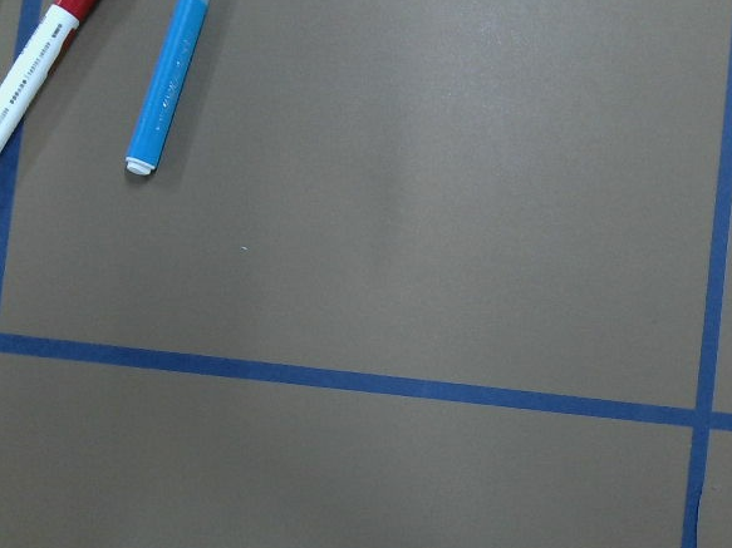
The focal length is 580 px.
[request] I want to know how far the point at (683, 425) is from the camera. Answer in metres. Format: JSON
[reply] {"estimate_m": 0.326}
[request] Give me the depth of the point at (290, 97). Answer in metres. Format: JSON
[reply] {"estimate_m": 0.321}
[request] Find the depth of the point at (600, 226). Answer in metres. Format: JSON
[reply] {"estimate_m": 0.328}
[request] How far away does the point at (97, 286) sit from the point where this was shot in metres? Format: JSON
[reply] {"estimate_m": 0.311}
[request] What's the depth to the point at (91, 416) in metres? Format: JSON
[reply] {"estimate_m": 0.308}
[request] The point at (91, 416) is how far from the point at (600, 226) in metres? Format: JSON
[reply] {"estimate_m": 0.298}
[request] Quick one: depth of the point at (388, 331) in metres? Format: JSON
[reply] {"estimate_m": 0.319}
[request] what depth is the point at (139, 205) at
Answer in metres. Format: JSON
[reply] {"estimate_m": 0.314}
